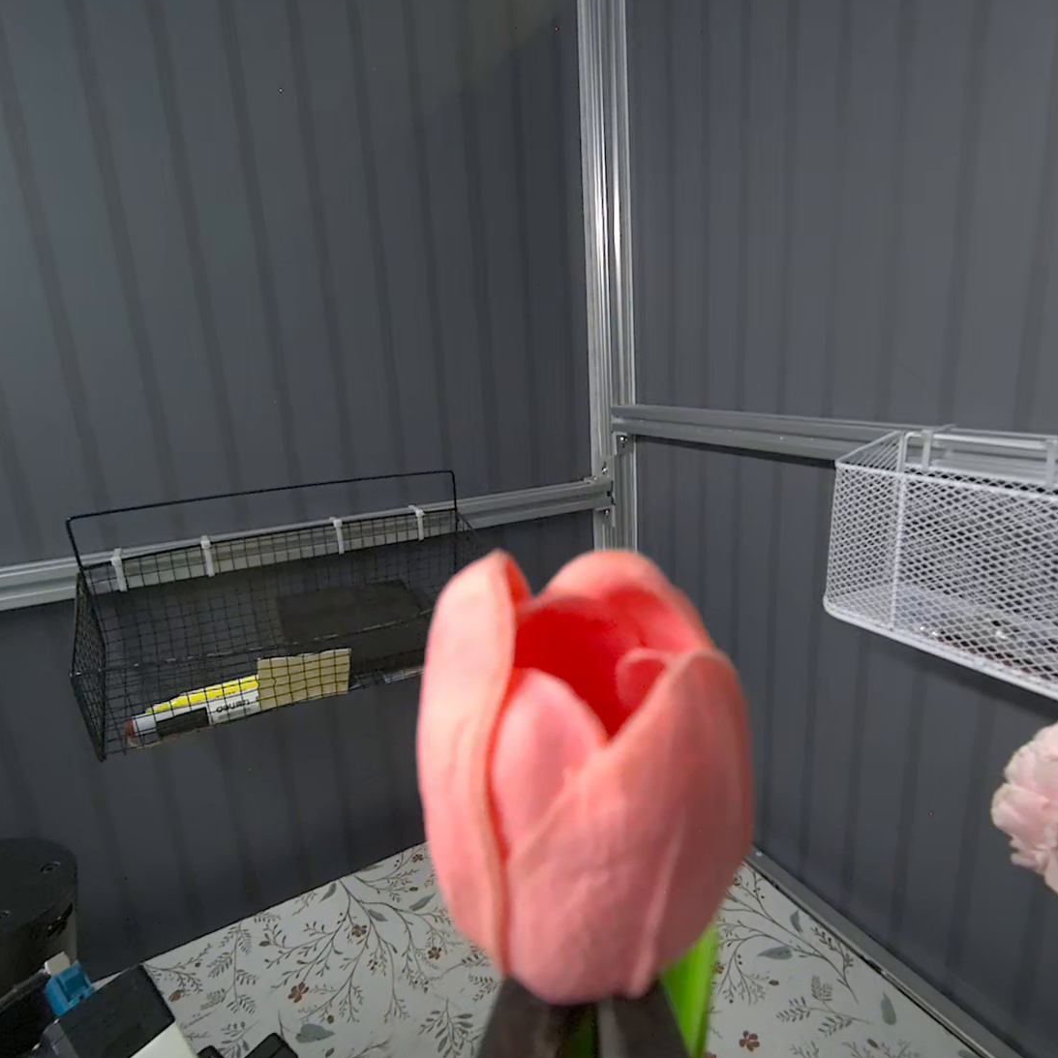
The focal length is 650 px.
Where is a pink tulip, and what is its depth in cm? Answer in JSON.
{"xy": [620, 828], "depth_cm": 6.5}
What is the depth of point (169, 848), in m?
0.685
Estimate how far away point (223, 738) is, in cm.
69.2
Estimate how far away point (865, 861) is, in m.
0.642
